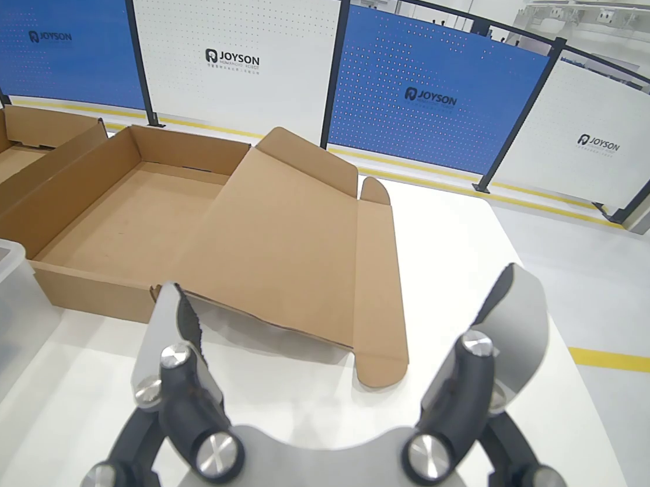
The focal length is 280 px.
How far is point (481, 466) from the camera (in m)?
0.248
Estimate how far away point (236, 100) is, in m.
2.190
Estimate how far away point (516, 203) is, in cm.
230.9
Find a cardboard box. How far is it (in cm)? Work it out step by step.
Position in the image: (267, 231)
Opposite edges: (42, 183), (398, 276)
Apparent size = sqrt((398 - 42)^2 + (276 - 183)^2) = 368 px
True size ≈ 48.1 cm
Depth = focal length * true size / apparent size = 280 * 48.1 / 368 = 36.6 cm
